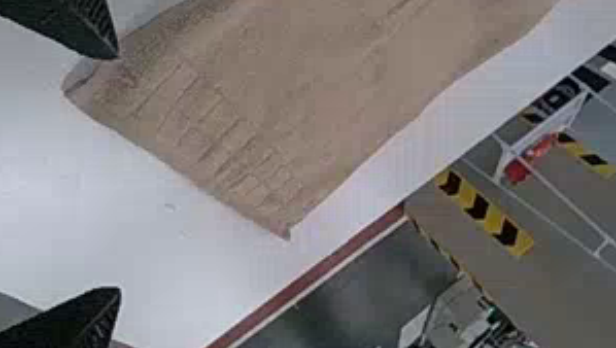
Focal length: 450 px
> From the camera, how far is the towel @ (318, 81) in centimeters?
39.2 centimetres
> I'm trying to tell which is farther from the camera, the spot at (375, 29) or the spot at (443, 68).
the spot at (443, 68)
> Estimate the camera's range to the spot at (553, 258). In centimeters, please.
212.6 centimetres
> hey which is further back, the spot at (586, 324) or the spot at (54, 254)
the spot at (586, 324)
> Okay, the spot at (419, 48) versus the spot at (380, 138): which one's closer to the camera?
the spot at (419, 48)
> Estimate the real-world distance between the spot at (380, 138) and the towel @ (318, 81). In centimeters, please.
15.4 centimetres
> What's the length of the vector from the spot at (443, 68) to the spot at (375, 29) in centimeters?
14.0 centimetres
